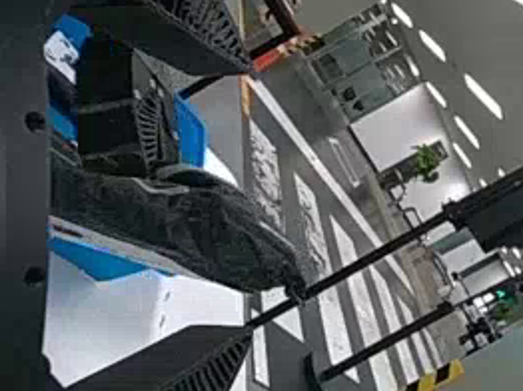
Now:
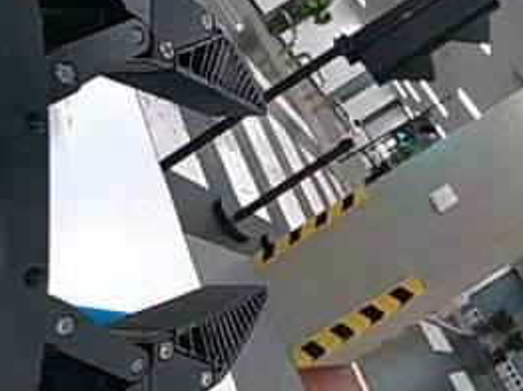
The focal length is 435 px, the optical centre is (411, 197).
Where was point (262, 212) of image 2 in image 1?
[352, 372]
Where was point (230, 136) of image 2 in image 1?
[333, 288]
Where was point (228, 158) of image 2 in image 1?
[327, 311]
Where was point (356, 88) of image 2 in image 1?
[456, 241]
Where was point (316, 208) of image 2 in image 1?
[408, 374]
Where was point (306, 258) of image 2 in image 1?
out of view
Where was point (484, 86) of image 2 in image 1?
out of view
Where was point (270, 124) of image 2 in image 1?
[371, 275]
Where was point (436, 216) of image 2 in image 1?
out of view
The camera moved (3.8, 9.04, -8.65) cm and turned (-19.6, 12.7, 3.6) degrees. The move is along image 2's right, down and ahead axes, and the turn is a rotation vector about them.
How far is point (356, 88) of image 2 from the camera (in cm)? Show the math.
Match in image 1: (456, 241)
Lens distortion: small
Without the rotation = (456, 241) rotated by (19.6, -12.7, -3.6) degrees = (356, 89)
Shift in y = 89 - 88 = 1 px, too small to triangulate
Depth by eye ≈ 991.0 cm
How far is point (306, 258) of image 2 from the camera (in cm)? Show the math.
Match in image 1: out of view, so can't triangulate
Depth by eye ≈ 251.2 cm
